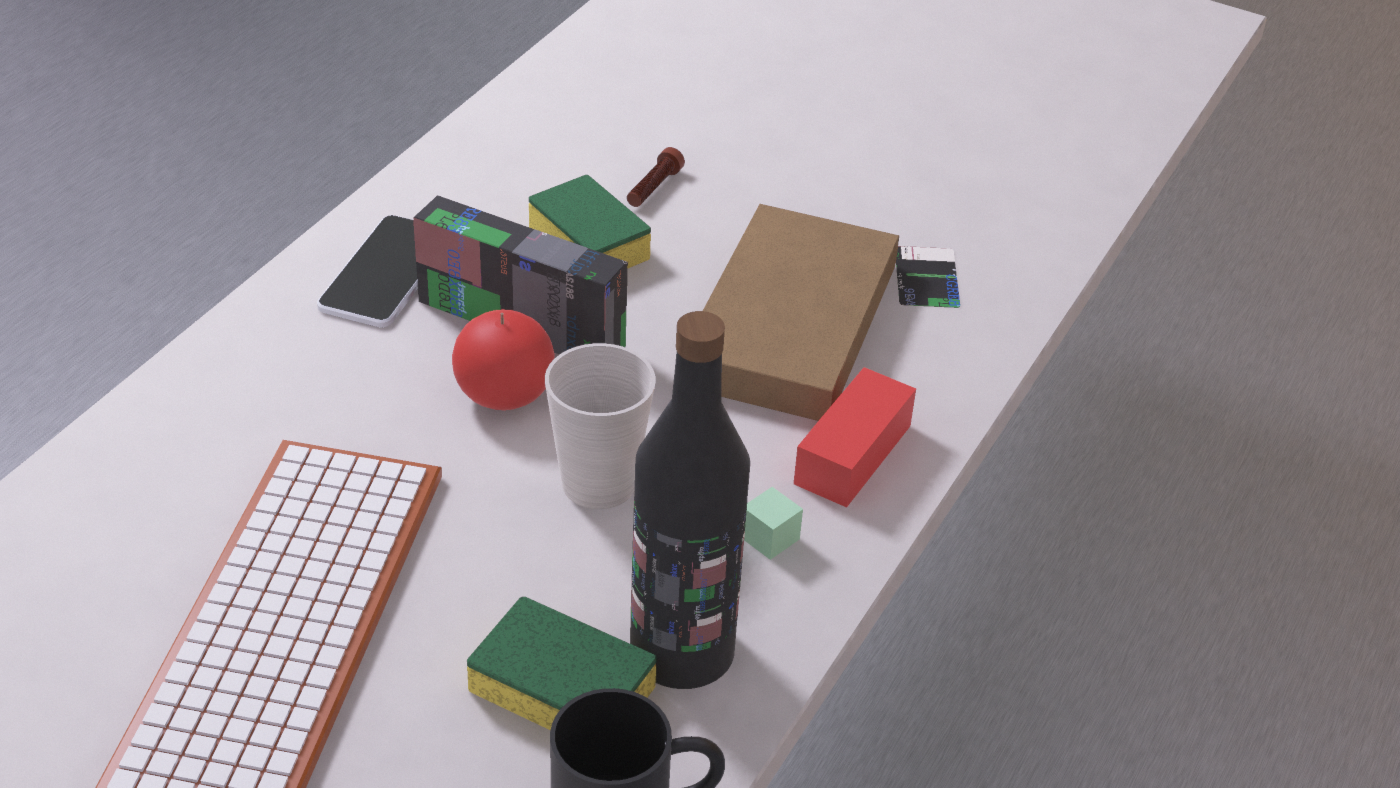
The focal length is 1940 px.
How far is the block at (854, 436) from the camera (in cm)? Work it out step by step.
Actual size ≈ 5.9 cm
Endpoints: (825, 413), (883, 459)
Apparent size = √((883 - 825)² + (459 - 413)²) = 74 px
Distance from the camera = focal length · actual size / apparent size = 1940 · 5.9 / 74 = 154.7 cm
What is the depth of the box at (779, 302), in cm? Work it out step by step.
Actual size ≈ 13.9 cm
Endpoints: (720, 277), (863, 338)
Apparent size = √((863 - 720)² + (338 - 277)²) = 155 px
Distance from the camera = focal length · actual size / apparent size = 1940 · 13.9 / 155 = 174.0 cm
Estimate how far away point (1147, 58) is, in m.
2.047
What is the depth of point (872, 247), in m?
1.716
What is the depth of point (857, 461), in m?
1.500
